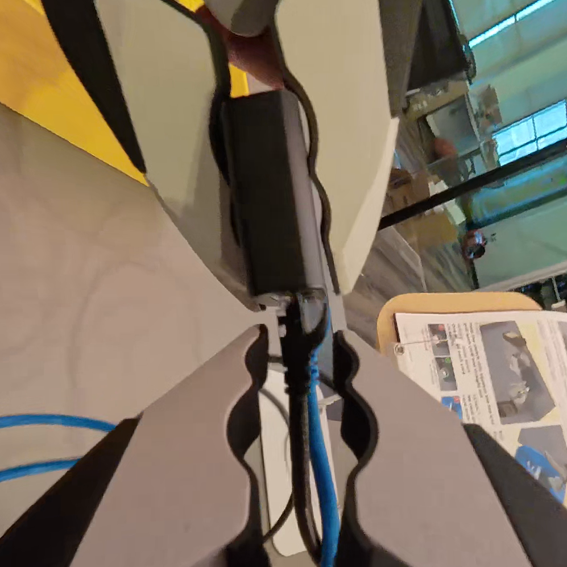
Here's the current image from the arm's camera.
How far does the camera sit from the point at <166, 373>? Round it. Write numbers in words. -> Forty-four centimetres
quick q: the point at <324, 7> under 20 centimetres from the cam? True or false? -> True
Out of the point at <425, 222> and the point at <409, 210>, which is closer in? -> The point at <409, 210>
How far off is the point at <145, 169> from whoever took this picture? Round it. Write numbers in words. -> Fifteen centimetres
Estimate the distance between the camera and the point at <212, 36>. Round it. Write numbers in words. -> Fourteen centimetres
